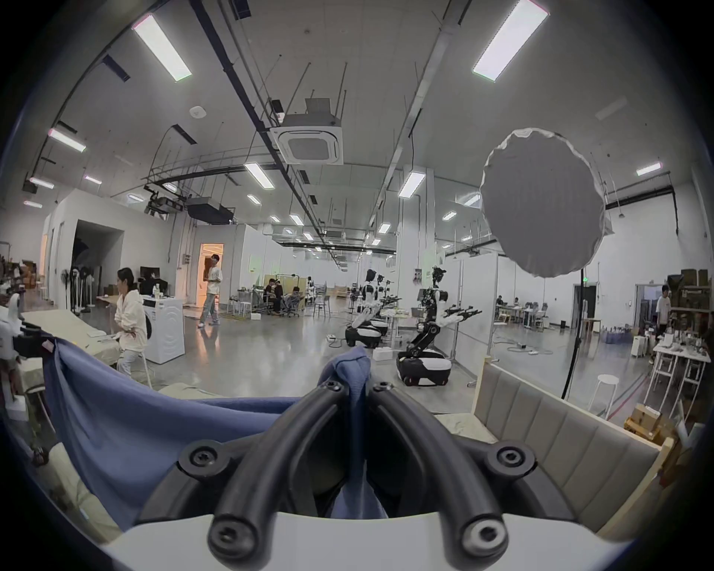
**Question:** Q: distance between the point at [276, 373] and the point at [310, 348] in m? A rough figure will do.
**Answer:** ~1.3 metres

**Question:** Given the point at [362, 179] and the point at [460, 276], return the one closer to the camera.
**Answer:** The point at [460, 276]

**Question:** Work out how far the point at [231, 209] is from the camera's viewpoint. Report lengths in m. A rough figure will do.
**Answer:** ~6.8 metres

